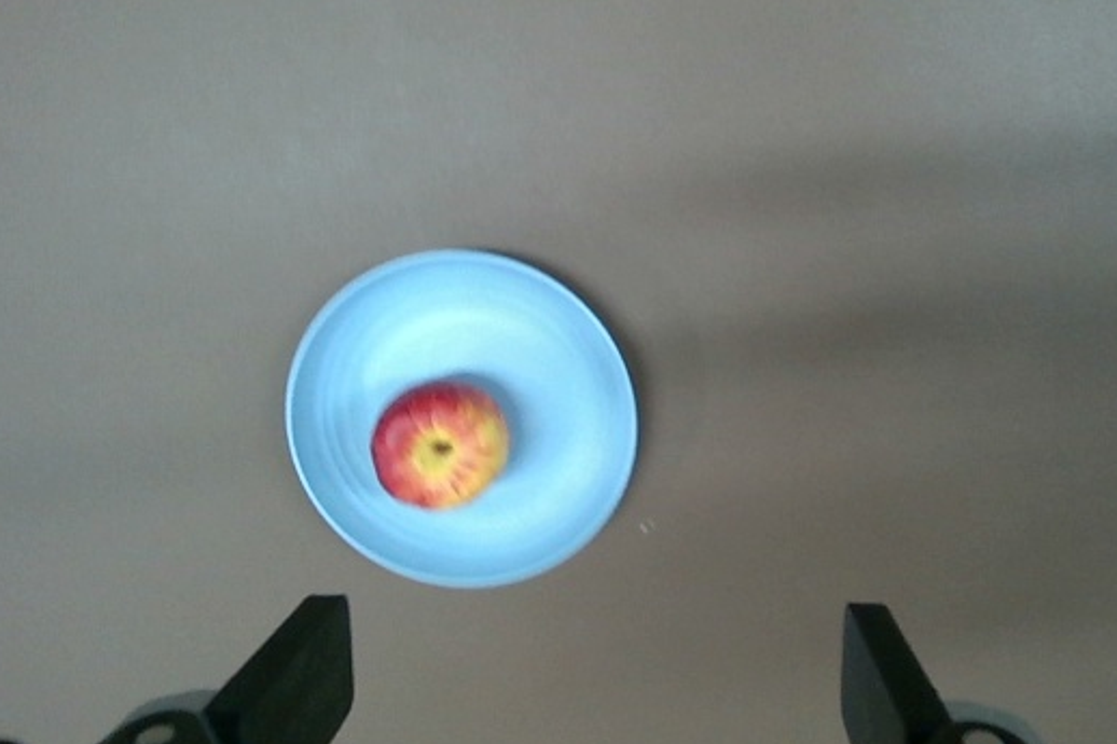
<question>How wide must the gripper open to fit around the blue plate in cm? No need to be exact. Spell it out.</question>
<answer>Twenty centimetres</answer>
<question>width of the apple @ (x=440, y=443) in cm? No need to be exact. Spell it out.</question>
<answer>Seven centimetres</answer>
<question>How far do you reckon the blue plate @ (x=475, y=315) is from the apple @ (x=440, y=443) in cm? No need to be exact. Spell it out.</question>
<answer>Eight centimetres</answer>
